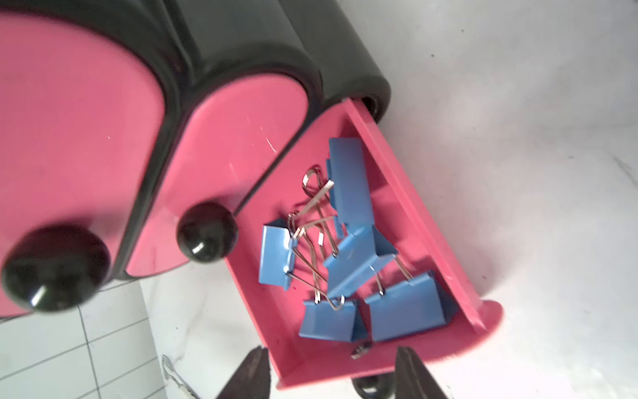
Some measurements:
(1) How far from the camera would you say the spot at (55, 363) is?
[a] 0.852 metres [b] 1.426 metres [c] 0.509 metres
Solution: [c] 0.509 metres
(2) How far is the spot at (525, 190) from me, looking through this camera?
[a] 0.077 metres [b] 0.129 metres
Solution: [b] 0.129 metres
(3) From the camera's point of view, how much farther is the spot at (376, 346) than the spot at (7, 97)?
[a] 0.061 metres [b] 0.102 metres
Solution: [b] 0.102 metres
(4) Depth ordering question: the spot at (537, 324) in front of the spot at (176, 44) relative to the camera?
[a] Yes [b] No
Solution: [b] No
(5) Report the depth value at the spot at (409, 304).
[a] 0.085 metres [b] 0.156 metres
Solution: [b] 0.156 metres
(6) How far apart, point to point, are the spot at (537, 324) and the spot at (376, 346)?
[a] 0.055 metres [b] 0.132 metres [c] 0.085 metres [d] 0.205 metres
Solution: [c] 0.085 metres
